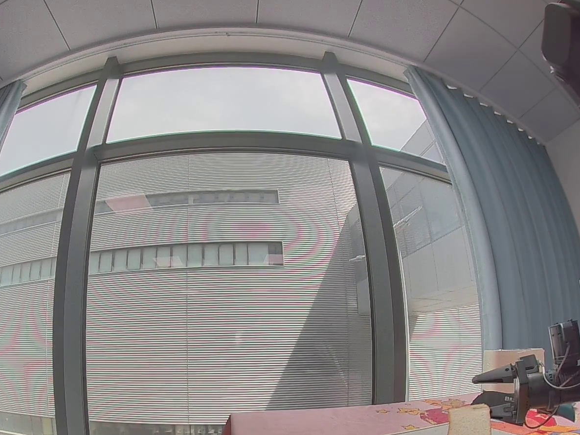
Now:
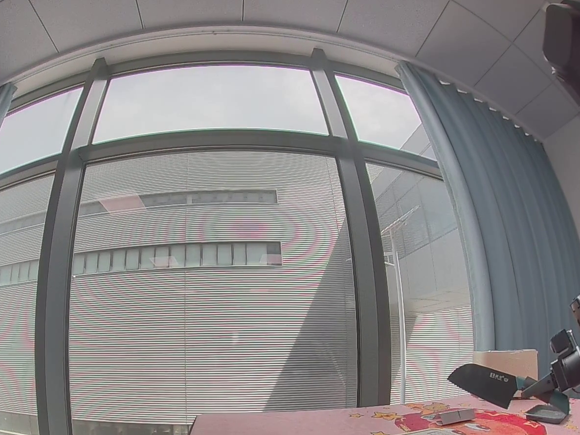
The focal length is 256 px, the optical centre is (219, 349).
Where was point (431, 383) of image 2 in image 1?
[436, 381]
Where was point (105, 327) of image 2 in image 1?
[120, 326]
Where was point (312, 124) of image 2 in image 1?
[320, 126]
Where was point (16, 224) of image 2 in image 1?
[23, 223]
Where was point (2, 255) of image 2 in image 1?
[10, 253]
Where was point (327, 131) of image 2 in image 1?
[339, 135]
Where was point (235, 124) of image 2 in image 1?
[248, 126]
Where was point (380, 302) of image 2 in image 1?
[394, 302]
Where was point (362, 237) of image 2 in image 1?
[375, 239]
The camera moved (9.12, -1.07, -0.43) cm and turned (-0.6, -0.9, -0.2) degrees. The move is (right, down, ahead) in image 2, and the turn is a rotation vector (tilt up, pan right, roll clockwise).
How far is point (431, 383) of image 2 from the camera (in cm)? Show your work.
Match in image 1: (436, 381)
Lens distortion: too large to triangulate
Depth by eye ≈ 102.9 cm
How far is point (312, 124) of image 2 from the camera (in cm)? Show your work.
Match in image 1: (320, 126)
Lens distortion: too large to triangulate
Depth by eye ≈ 109.7 cm
